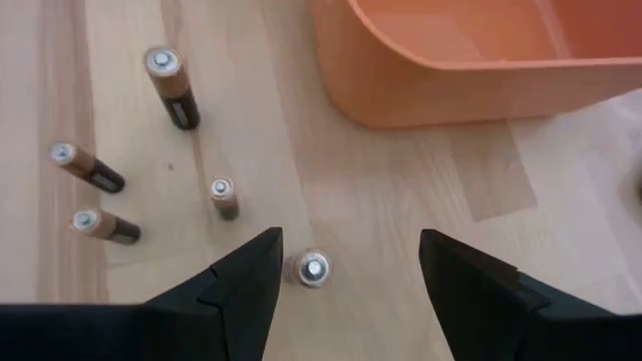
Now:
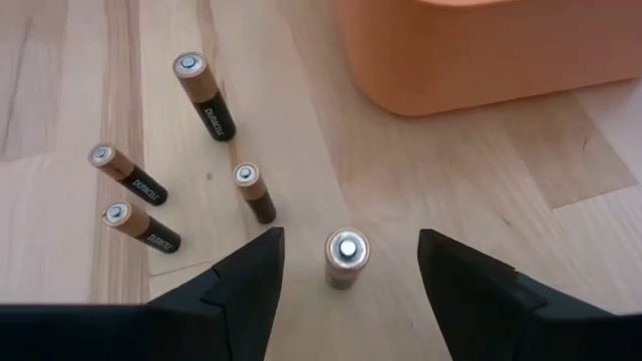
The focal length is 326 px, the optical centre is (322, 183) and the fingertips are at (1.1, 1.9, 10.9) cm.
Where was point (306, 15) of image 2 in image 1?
out of view
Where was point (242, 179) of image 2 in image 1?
[217, 193]
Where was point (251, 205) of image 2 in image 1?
[219, 208]
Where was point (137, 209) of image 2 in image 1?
[105, 213]
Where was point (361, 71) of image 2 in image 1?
[335, 83]
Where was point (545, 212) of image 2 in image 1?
[469, 224]
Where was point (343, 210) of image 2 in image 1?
[303, 209]
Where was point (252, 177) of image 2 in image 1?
[227, 192]
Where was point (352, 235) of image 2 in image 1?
[318, 256]
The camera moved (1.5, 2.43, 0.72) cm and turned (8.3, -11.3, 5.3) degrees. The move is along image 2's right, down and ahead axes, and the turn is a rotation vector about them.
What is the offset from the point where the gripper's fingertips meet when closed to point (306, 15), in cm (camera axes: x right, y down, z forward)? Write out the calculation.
Match in image 1: out of view, so can't triangulate
Depth ~ 20.6 cm
Right of the camera = (x - centre x) * depth / focal length = (306 - 322) * 20.6 / 326 = -1.0 cm
Down from the camera = (y - centre y) * depth / focal length = (15 - 183) * 20.6 / 326 = -10.6 cm
From the fingertips = (right, down, depth) - fingertips = (-1.0, -10.6, 20.6) - (1.1, 1.9, 10.9) = (-2.1, -12.5, 9.7) cm
Is that point where the fingertips would close? no
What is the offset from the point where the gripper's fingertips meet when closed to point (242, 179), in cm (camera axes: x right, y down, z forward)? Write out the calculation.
Match in image 1: (217, 193)
Lens distortion: small
With the camera's turn undone = (217, 193) rotated by (-8.3, 11.3, -5.3) degrees = (287, 246)
Parallax in y = 246 - 179 = 67 px
Pixels from centre = 246 - 183 = 63 px
Depth = (focal length * move down - pixels from centre * move ahead) / parallax = (326 * 2.43 - 63 * 0.72) / 67 = (792.18 - 45.36) / 67 = 746.82 / 67 = 11.1 cm
Right of the camera = (x - centre x) * depth / focal length = (242 - 322) * 11.1 / 326 = -2.7 cm
Down from the camera = (y - centre y) * depth / focal length = (179 - 183) * 11.1 / 326 = -0.1 cm
From the fingertips = (right, down, depth) - fingertips = (-2.7, -0.1, 11.1) - (1.1, 1.9, 10.9) = (-3.8, -2.0, 0.2) cm
Is that point where the fingertips would close? maybe
